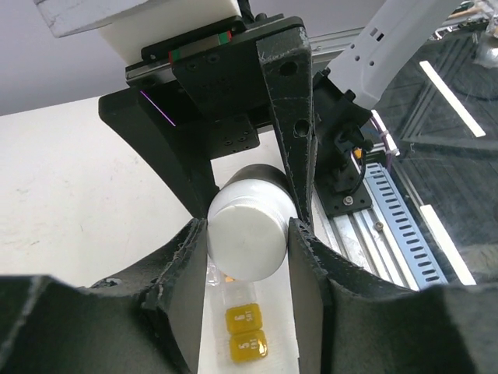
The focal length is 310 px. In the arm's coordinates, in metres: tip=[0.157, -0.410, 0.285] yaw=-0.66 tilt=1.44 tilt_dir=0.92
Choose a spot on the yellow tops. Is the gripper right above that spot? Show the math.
Yellow tops: at (245, 331)
Going straight down, the gripper lands at: (249, 227)
Gap right in the image ~ -0.024 m
Gap up in the image ~ -0.016 m
Image right, in the arm's axes = (cos(yaw), sin(yaw)) = (cos(-0.66), sin(-0.66)) = (0.790, -0.613)
Image up, in the arm's axes = (-sin(yaw), cos(yaw)) = (0.613, 0.790)
Move = gap right * image right + gap up * image up = -0.024 * (0.790, -0.613) + (-0.016) * (0.613, 0.790) = (-0.029, 0.002) m
New position = tip + move = (0.157, -0.410) + (-0.029, 0.002) = (0.128, -0.408) m
Length of the move = sqrt((-0.029)**2 + 0.002**2) = 0.029 m
Lined up (within 0.02 m)? 0.029 >= 0.02, so no
